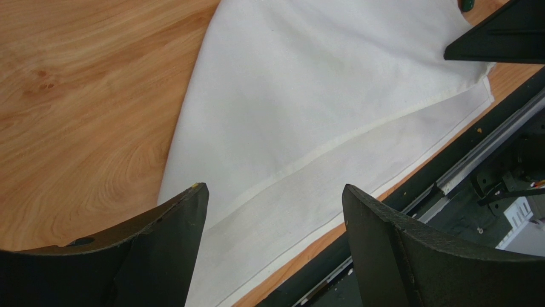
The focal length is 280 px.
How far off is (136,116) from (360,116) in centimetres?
23.3

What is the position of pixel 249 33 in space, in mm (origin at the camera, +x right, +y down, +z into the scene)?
(-27, -124, 280)

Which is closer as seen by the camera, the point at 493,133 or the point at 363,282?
the point at 363,282

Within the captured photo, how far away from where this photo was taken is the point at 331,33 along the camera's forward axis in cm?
30.8

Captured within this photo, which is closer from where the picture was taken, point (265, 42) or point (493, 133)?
point (265, 42)

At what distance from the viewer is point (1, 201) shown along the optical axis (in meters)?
0.216

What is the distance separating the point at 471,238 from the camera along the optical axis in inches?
13.95

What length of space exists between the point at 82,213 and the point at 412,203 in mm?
356

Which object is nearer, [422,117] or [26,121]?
[26,121]

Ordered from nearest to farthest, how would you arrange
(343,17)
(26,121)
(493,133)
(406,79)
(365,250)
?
1. (365,250)
2. (26,121)
3. (343,17)
4. (406,79)
5. (493,133)

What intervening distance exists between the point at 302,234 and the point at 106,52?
0.253 meters

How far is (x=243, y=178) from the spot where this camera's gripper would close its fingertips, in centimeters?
12.9

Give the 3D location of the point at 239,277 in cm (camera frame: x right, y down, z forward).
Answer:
(-3.6, 11.9, 27.1)

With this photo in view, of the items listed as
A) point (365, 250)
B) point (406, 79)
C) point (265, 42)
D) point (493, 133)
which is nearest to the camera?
point (365, 250)

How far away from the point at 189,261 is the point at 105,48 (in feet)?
0.711

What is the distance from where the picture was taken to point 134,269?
0.240 ft

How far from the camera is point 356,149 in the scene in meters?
0.314

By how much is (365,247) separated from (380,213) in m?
0.020

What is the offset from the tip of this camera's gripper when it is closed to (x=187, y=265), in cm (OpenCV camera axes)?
(-3.7, 2.7, -3.4)

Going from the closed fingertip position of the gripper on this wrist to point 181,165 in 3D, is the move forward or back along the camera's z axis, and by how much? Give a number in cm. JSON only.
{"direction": "forward", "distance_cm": 10.8}

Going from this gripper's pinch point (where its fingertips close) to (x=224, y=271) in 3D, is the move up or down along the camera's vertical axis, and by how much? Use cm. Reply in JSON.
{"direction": "down", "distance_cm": 9.3}

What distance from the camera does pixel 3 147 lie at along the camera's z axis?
0.217 meters

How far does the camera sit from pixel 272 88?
285 millimetres

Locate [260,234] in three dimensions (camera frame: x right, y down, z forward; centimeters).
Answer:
(-1.6, 7.8, 27.8)

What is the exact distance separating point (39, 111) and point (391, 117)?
13.70 inches

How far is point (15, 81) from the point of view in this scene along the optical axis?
22.1 cm

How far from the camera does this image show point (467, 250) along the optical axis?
6.5 cm
